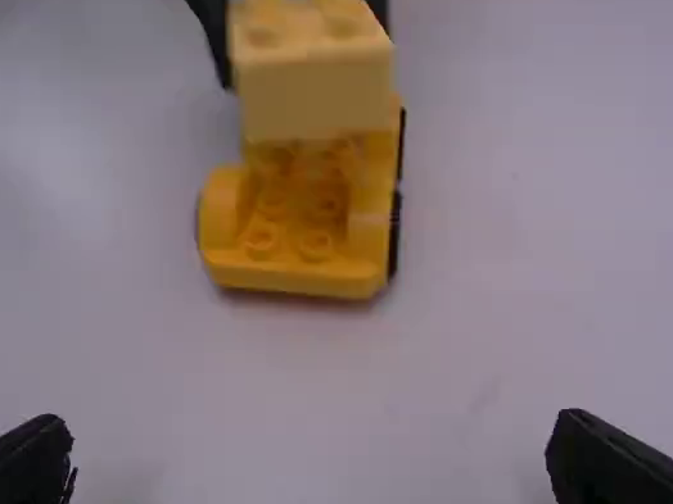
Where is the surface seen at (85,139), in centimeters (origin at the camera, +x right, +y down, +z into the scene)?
(-11.6, -5.2, 22.5)

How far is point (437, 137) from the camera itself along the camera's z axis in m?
0.215

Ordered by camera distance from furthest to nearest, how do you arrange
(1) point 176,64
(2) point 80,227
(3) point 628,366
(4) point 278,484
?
1. (1) point 176,64
2. (2) point 80,227
3. (3) point 628,366
4. (4) point 278,484

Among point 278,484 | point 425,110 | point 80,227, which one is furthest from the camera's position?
point 425,110

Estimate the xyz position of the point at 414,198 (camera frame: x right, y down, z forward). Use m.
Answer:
(0.028, -0.020, 0.189)

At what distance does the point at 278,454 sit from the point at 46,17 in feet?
1.147

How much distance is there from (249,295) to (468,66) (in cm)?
17.5

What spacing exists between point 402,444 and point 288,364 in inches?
1.47

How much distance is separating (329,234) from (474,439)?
64mm

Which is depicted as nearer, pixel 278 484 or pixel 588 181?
pixel 278 484

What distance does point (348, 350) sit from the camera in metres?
0.143

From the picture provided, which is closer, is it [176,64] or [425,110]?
[425,110]

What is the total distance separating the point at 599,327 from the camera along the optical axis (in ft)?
0.481

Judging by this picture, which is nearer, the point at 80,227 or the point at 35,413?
the point at 35,413

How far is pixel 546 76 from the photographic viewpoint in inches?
9.79

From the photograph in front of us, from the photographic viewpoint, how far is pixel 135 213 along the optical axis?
0.187 metres

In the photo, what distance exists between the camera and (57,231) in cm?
18.2

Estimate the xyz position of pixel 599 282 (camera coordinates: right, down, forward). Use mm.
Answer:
(80, 9, 158)

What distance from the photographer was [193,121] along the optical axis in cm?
23.2

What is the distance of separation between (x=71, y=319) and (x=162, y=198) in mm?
61

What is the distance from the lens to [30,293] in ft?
0.530

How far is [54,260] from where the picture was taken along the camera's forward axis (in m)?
0.171

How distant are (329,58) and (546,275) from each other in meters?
0.103
